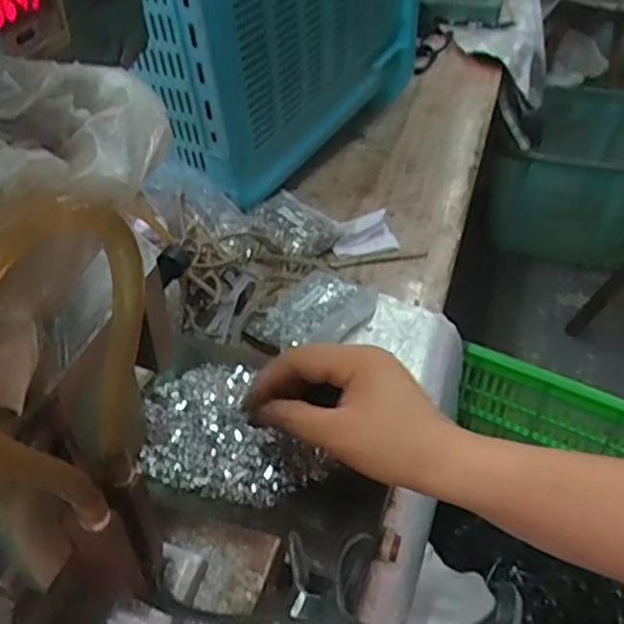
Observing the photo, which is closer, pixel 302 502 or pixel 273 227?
pixel 302 502

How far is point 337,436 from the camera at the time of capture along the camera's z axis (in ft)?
1.217

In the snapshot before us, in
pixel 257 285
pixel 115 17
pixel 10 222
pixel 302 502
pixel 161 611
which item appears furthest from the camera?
pixel 257 285

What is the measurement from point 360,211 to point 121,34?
848mm

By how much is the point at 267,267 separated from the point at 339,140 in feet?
2.130

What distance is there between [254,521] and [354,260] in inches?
20.50

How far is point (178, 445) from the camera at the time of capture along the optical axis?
0.463 m

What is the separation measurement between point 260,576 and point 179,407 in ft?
0.814

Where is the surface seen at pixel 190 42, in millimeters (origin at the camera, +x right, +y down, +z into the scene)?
(-136, -300, 714)

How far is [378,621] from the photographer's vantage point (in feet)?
1.466

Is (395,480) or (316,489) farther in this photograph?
(316,489)

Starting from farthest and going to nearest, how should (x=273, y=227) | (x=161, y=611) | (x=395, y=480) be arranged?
(x=273, y=227)
(x=395, y=480)
(x=161, y=611)

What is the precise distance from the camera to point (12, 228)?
0.417 feet

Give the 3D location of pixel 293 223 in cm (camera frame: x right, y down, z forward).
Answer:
(-2.6, -12.4, 89.3)

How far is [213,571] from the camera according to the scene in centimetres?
25.9

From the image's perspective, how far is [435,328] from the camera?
754 millimetres

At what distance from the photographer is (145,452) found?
0.464m

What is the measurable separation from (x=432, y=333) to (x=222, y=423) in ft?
1.124

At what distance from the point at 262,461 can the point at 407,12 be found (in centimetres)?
152.9

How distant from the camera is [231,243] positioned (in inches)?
34.04

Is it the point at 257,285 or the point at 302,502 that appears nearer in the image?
the point at 302,502

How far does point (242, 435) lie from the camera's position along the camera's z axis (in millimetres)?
474

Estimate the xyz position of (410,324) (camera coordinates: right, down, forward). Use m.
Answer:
(0.115, 0.015, 0.746)
